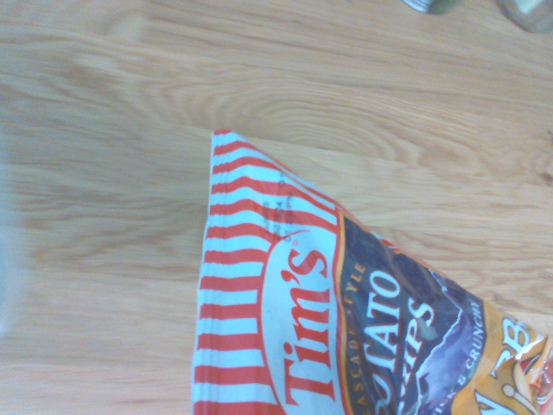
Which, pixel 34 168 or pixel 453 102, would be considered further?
pixel 453 102

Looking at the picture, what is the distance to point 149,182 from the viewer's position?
32.0cm

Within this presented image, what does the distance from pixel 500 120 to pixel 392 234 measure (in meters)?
0.143

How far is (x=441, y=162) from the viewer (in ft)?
1.291

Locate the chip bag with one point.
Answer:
(328, 328)

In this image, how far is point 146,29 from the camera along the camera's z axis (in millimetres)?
341

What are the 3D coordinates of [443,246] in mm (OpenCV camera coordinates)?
(119, 32, 376)

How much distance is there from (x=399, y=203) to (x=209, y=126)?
14.4 cm

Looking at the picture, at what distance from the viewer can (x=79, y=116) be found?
31.5cm

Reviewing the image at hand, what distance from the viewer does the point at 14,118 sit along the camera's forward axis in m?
0.303

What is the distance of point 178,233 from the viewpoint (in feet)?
1.045

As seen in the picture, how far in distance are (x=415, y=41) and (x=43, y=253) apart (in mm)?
307

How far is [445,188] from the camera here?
38.7 cm

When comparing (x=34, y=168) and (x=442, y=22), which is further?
(x=442, y=22)

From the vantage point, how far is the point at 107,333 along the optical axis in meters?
0.293

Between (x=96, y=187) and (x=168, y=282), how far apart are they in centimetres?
7.0

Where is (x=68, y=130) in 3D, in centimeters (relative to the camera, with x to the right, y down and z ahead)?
(-12.3, -4.3, 31.1)
